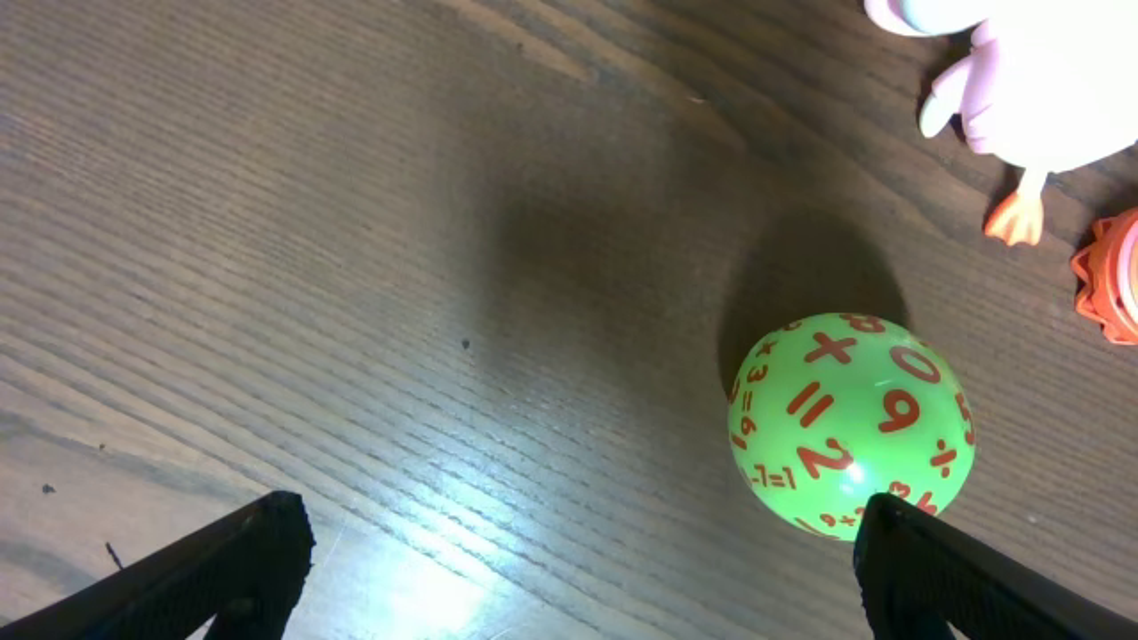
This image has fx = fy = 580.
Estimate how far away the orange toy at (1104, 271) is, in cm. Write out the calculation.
Real size ≈ 4.1 cm
Opposite edges: (1104, 219), (1104, 333)
Size in pixels = 333 - 219 = 114 px
Distance from the camera = focal length * real size / size in pixels = 580 * 4.1 / 114 = 20.9 cm
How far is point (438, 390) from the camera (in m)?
0.206
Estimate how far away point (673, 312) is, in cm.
20.7
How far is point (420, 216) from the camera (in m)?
0.207
